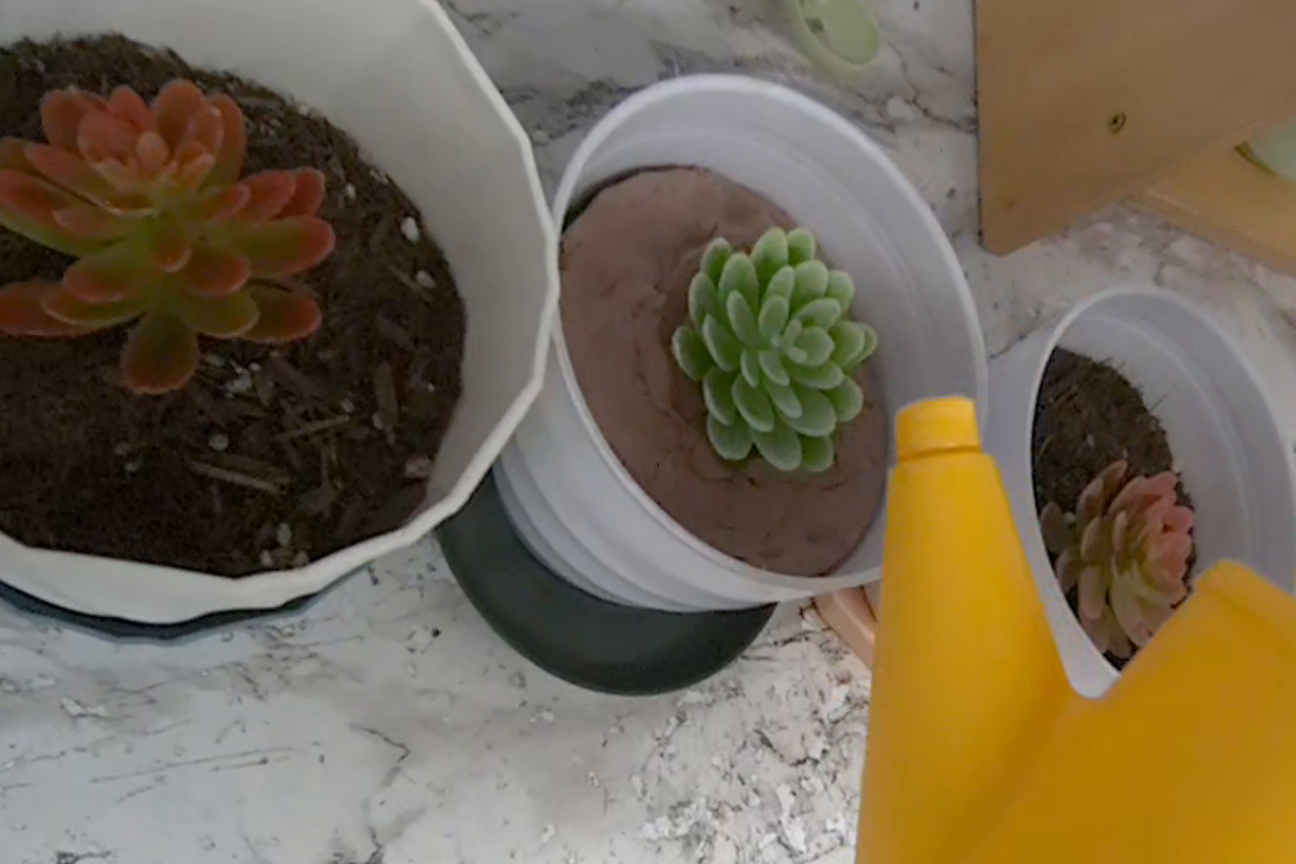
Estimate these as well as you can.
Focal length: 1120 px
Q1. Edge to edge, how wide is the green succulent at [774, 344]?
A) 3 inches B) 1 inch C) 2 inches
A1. C)

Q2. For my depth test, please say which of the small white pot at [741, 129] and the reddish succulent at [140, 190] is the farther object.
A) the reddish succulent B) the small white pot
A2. B)

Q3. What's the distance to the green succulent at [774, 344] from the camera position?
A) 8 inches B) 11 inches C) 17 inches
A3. B)

